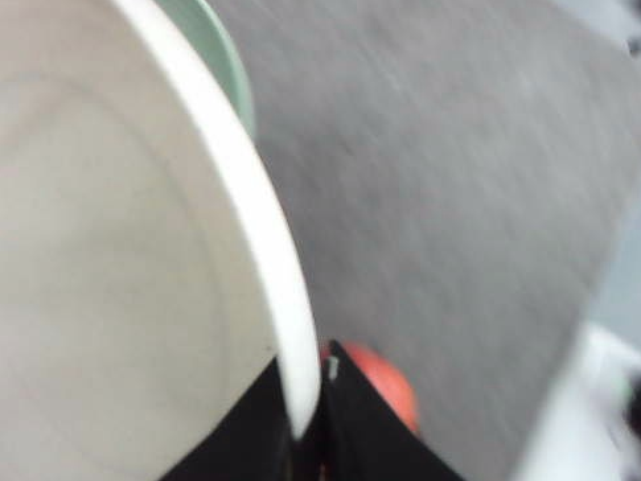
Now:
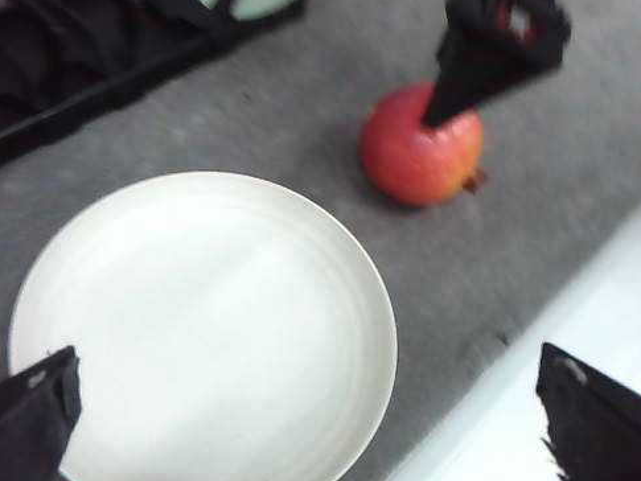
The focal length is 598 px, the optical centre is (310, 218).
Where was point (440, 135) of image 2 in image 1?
hidden
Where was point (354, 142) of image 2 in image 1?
hidden
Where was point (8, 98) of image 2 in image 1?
out of view
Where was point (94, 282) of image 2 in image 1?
out of view
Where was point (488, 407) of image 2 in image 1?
out of view
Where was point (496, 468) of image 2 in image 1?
out of view
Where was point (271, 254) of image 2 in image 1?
out of view
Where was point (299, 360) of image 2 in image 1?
out of view
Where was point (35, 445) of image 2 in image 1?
on the gripper
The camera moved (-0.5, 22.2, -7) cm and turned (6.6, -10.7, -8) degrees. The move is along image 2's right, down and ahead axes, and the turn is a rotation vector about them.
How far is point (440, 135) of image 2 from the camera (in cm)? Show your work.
Same point in image 1: hidden, so can't triangulate
Depth ≈ 38.1 cm
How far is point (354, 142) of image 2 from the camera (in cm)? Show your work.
Same point in image 1: hidden, so can't triangulate
Depth ≈ 45.5 cm
